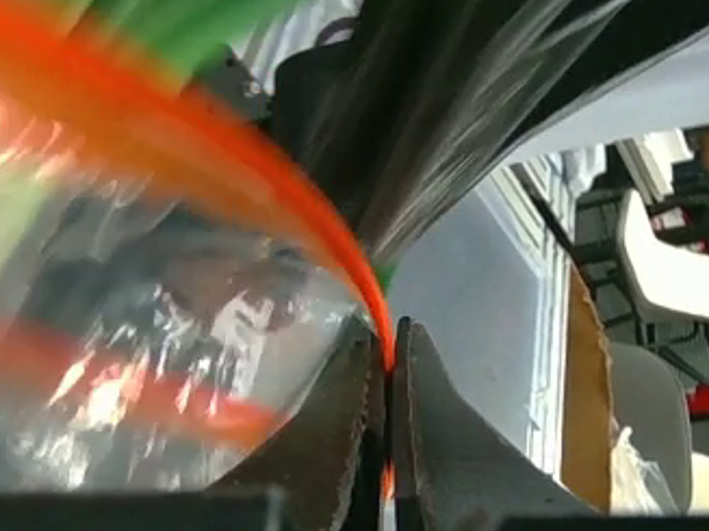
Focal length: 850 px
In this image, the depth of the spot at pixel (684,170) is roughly 139.8 centimetres.
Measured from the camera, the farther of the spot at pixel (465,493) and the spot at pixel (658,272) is the spot at pixel (658,272).
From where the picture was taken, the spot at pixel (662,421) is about 140.2 centimetres away.
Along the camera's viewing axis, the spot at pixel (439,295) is 71.1 centimetres out.
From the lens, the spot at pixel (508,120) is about 12.3 centimetres away.
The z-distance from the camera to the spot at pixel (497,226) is 84.6 centimetres.
